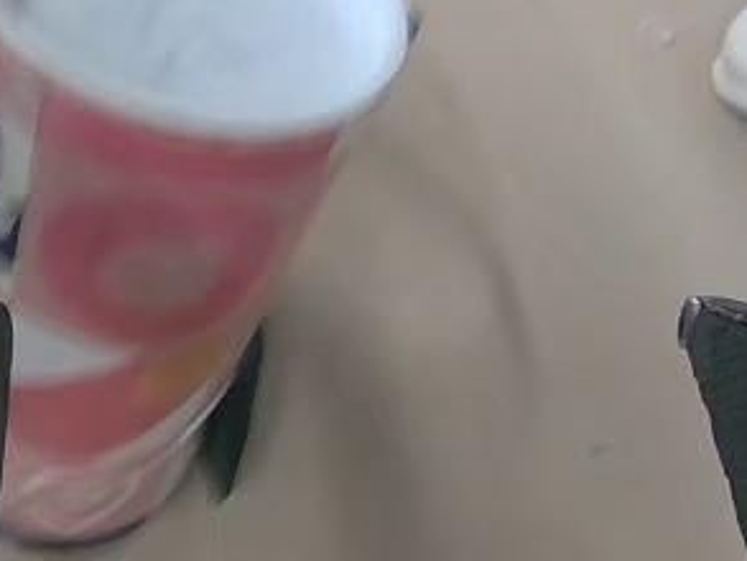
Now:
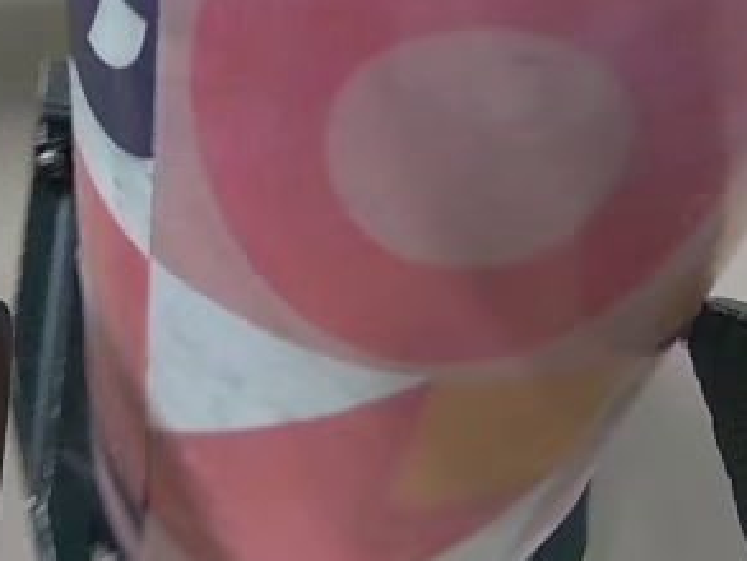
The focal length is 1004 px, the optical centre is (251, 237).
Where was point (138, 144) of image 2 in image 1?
moved
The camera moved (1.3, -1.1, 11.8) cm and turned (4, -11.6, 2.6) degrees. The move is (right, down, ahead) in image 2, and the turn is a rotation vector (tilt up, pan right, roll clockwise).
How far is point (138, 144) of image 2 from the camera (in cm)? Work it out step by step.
In image 1: it moved, so can't triangulate
Estimated depth ≈ 7.1 cm
